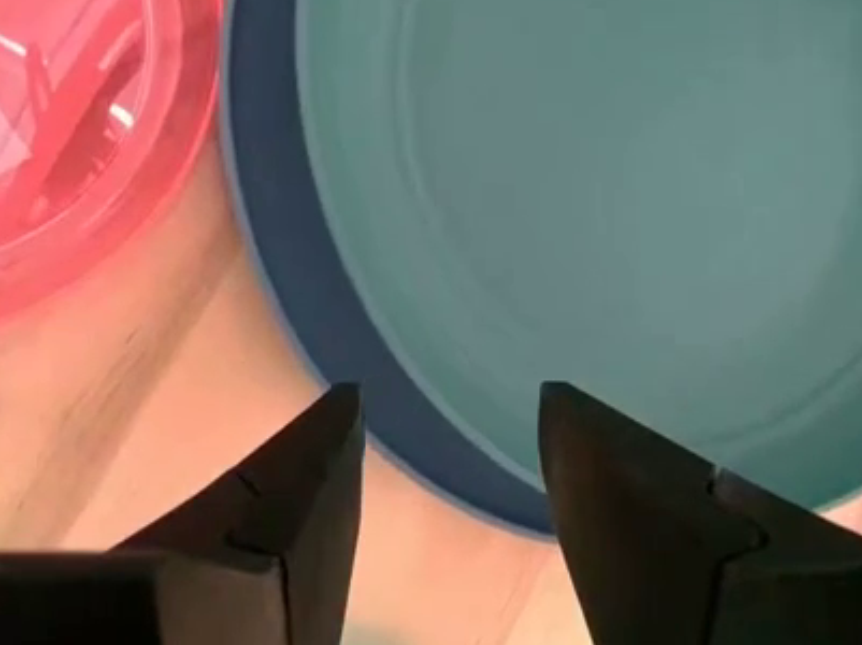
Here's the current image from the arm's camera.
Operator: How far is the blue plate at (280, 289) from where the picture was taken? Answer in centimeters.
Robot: 17.6 centimetres or so.
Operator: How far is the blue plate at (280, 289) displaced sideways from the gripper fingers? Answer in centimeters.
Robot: About 4.0 centimetres left.
